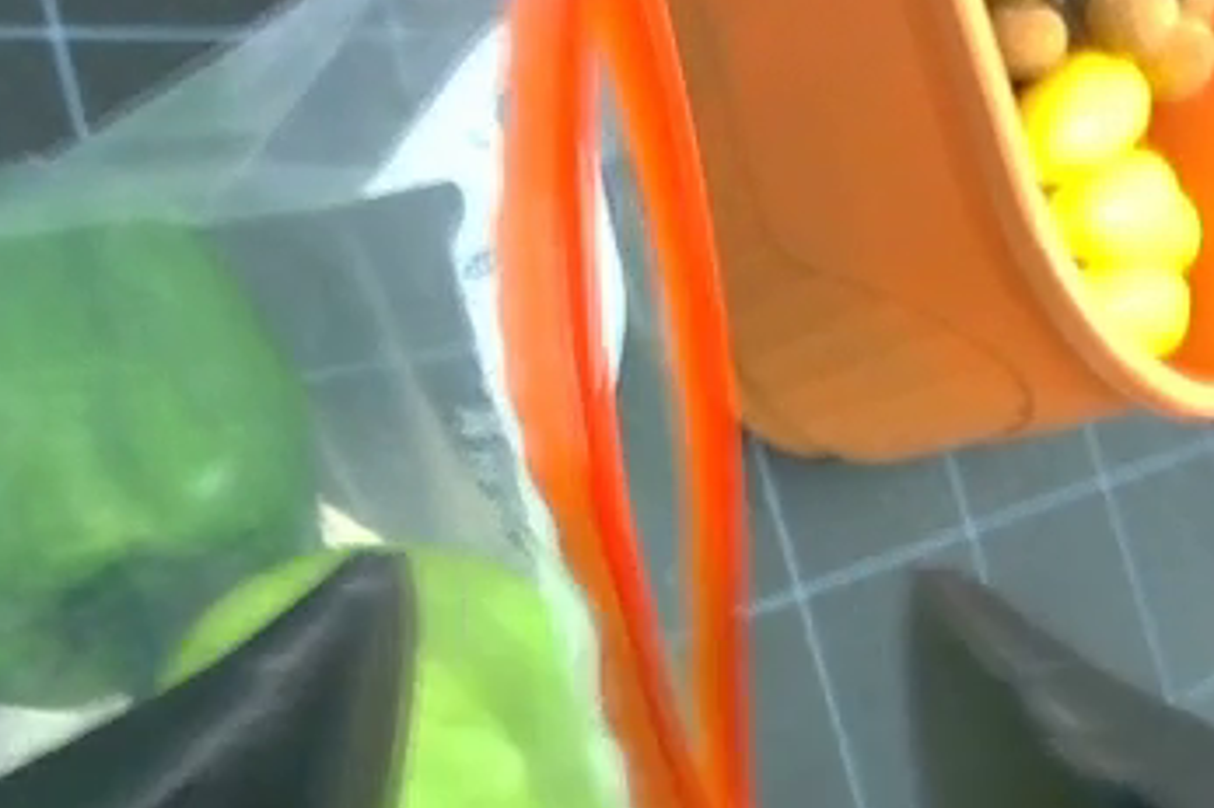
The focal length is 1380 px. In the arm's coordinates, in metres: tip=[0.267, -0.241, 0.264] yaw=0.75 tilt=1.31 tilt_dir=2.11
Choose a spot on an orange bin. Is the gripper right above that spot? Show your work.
Orange bin: pixel (900, 278)
Going straight down, the gripper lands at: (45, 785)
Gap right in the picture ~ 0.186 m
Gap up in the picture ~ 0.147 m
Picture right, in the arm's axes = (cos(yaw), sin(yaw)) = (cos(0.75), sin(0.75)) = (0.732, 0.682)
Picture up, in the arm's axes = (-sin(yaw), cos(yaw)) = (-0.682, 0.732)
Move = gap right * picture right + gap up * picture up = 0.186 * (0.732, 0.682) + 0.147 * (-0.682, 0.732) = (0.036, 0.234) m
Goal = tip + move = (0.267, -0.241) + (0.036, 0.234) = (0.303, -0.007) m
Length of the move = sqrt(0.036**2 + 0.234**2) = 0.237 m
Lined up (within 0.02 m)? 0.237 >= 0.02, so no
